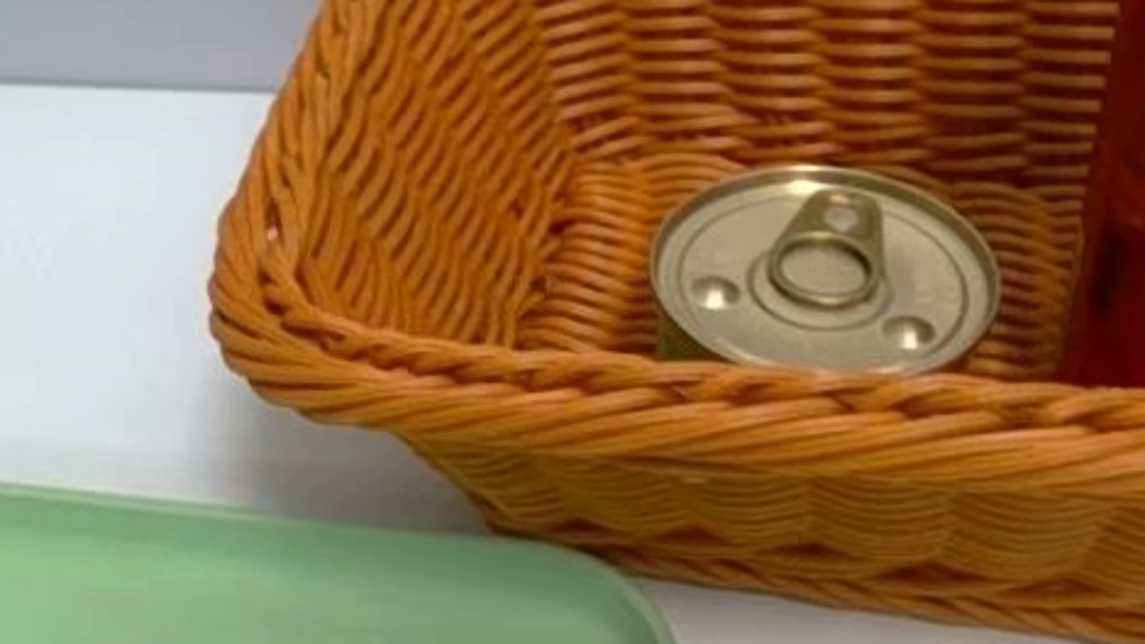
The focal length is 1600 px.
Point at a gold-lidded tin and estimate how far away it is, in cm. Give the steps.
Position in the image: (826, 271)
Edges: (653, 259), (999, 276)
Size in the image = sqrt((999 - 653)**2 + (276 - 259)**2) = 346 px
Physical size ~ 6.6 cm
Depth = focal length * physical size / size in the image = 1600 * 6.6 / 346 = 30.5 cm
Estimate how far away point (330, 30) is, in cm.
31.5
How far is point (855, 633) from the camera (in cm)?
30.6
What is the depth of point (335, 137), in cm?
30.0
